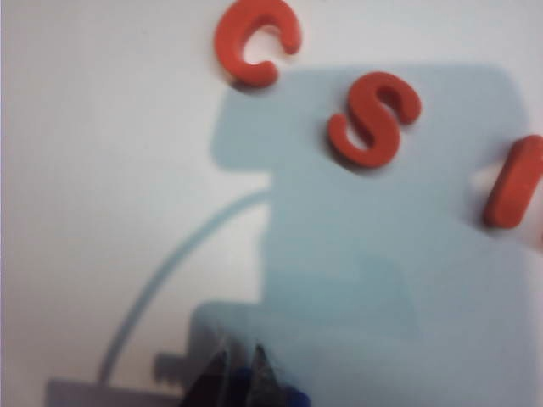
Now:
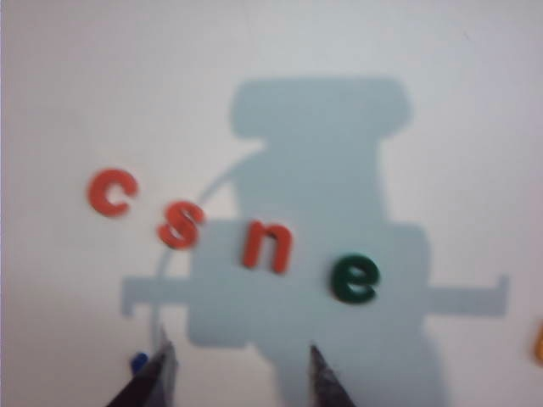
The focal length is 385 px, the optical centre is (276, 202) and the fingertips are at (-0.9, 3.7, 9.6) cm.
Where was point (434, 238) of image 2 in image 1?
out of view
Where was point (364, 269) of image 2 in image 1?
out of view
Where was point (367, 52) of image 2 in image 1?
out of view
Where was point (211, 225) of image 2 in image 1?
[425, 130]
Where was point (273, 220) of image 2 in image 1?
out of view
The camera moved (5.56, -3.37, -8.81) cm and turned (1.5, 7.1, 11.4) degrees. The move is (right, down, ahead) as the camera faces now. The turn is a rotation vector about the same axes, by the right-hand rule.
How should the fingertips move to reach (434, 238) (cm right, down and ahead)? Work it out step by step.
In image 1: out of view, so can't triangulate
Depth ≈ 18.6 cm
Right of the camera = (x - centre x) * depth / focal length = (434 - 276) * 18.6 / 385 = 7.6 cm
Down from the camera = (y - centre y) * depth / focal length = (238 - 202) * 18.6 / 385 = 1.7 cm
From the fingertips = (right, down, depth) - fingertips = (7.6, 1.7, 18.6) - (-0.9, 3.7, 9.6) = (8.5, -2.0, 9.0) cm
If I closed now, would that point be between the fingertips? no
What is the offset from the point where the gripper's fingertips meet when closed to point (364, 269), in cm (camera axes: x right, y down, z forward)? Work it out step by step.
In image 1: out of view, so can't triangulate
Depth ≈ 18.5 cm
Right of the camera = (x - centre x) * depth / focal length = (364 - 276) * 18.5 / 385 = 4.2 cm
Down from the camera = (y - centre y) * depth / focal length = (269 - 202) * 18.5 / 385 = 3.2 cm
From the fingertips = (right, down, depth) - fingertips = (4.2, 3.2, 18.5) - (-0.9, 3.7, 9.6) = (5.1, -0.5, 8.9) cm
If I closed now, would that point be between the fingertips? no
